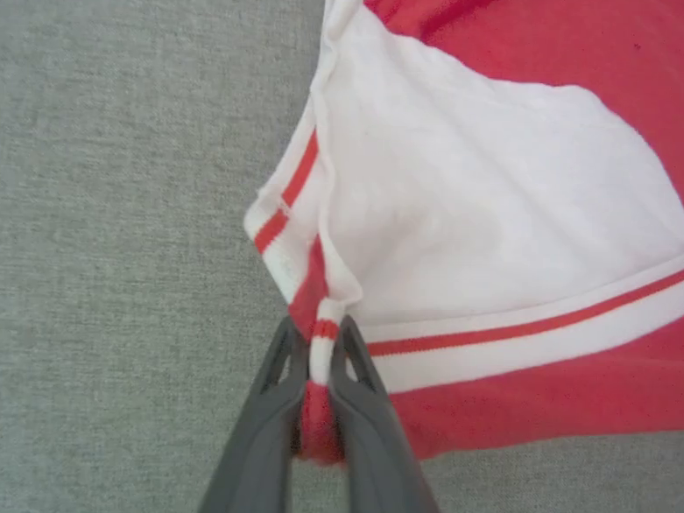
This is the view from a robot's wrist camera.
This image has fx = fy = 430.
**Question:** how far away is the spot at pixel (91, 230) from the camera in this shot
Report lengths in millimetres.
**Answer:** 123mm

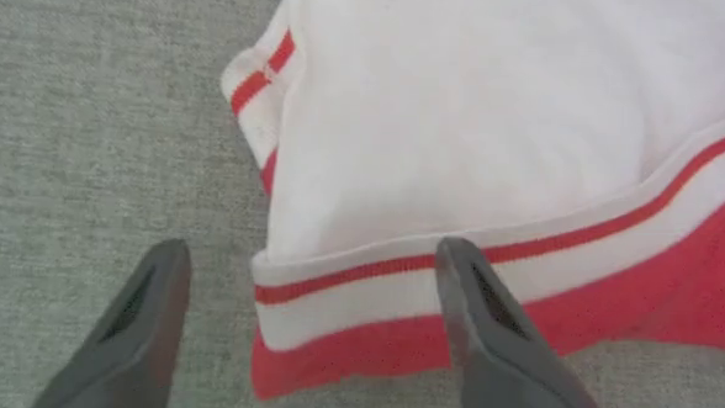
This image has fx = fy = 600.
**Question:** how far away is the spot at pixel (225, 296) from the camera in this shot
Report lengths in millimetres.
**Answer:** 124mm

